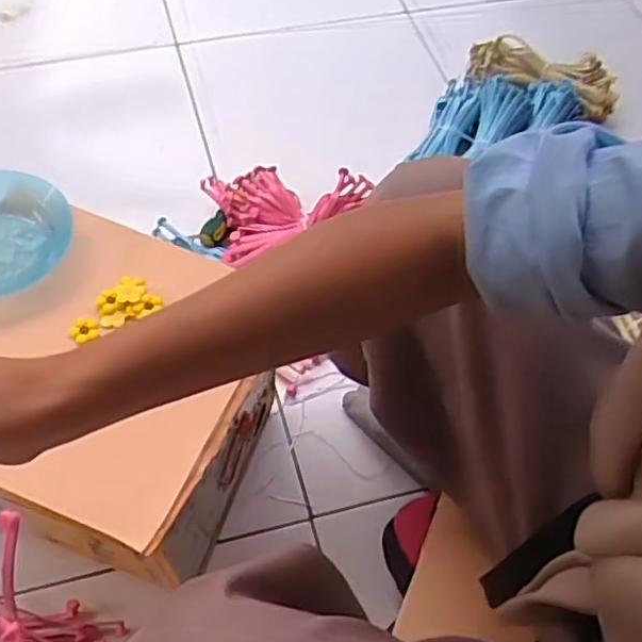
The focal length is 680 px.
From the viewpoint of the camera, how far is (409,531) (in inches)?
24.63

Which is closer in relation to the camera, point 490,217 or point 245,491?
point 490,217

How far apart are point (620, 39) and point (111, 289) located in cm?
116.1

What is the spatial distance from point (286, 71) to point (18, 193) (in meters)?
0.71

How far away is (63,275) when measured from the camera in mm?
549

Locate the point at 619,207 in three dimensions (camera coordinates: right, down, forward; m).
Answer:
(0.116, -0.044, 0.273)

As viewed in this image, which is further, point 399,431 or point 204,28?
point 204,28

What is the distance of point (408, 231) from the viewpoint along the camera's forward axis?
329 millimetres

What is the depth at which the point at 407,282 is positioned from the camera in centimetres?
32.9

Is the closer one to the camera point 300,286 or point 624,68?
point 300,286

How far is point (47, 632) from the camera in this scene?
60.7cm

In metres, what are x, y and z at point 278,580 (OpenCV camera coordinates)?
(-0.022, 0.132, 0.338)

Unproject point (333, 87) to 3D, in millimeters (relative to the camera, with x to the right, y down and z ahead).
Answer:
(21, -415, 1231)

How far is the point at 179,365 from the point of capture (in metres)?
0.29

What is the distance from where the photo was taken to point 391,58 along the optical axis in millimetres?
1207

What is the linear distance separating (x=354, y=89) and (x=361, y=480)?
784 mm

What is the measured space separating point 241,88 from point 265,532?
79.2 cm

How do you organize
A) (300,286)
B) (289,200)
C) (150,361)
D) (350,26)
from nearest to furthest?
1. (150,361)
2. (300,286)
3. (289,200)
4. (350,26)

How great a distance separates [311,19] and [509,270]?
1.35 m

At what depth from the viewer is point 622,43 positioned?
1.31 meters

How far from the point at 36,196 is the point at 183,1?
3.054 feet

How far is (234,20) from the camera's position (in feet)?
4.70

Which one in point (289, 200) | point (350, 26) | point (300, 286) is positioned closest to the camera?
point (300, 286)
